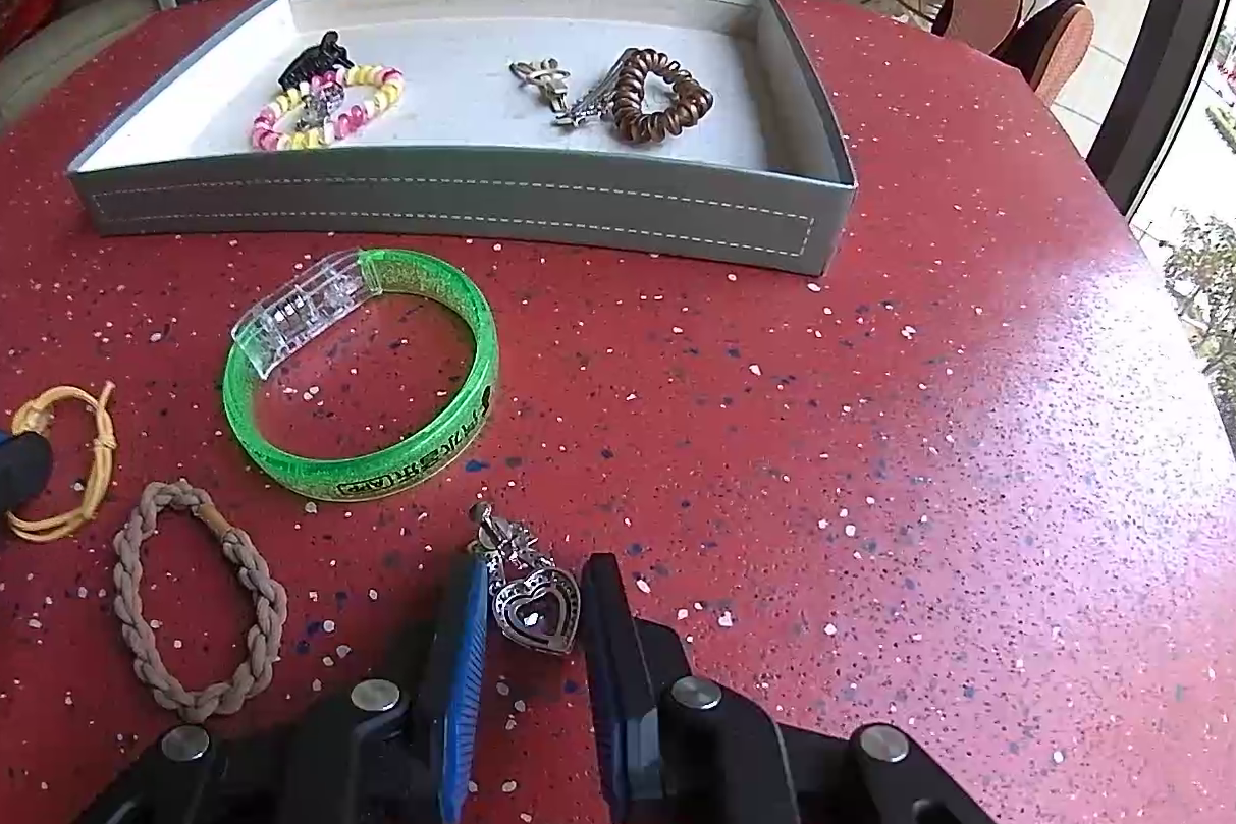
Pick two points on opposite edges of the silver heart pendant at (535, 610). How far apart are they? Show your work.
True size ≈ 1.7 cm
Edge pixels: (535, 568), (535, 650)
Size in pixels = 650 − 568 = 82 px
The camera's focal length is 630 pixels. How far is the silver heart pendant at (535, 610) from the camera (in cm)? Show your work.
Depth = focal length × true size ÷ size in pixels = 630 × 1.7 ÷ 82 = 13.1 cm
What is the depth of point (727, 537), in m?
0.137
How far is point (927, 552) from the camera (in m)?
0.130
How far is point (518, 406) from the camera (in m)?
0.160
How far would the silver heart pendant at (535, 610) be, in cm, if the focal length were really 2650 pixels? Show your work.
Depth = focal length × true size ÷ size in pixels = 2650 × 1.7 ÷ 82 = 54.9 cm
